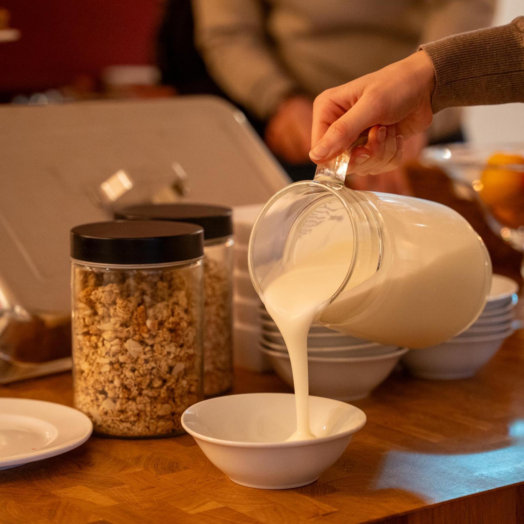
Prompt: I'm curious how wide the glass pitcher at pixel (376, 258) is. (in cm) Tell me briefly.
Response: Just about 12.3 cm.

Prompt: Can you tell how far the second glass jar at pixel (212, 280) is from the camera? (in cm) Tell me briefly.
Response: Estimated at 112.5 cm.

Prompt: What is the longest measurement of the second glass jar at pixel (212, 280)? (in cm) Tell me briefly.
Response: Roughly 18.0 cm at its longest.

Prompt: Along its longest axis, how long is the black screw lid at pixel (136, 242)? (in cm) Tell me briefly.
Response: Around 11.1 cm, longest side.

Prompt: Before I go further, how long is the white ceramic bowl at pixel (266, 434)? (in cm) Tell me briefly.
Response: It's about 13.0 cm long.

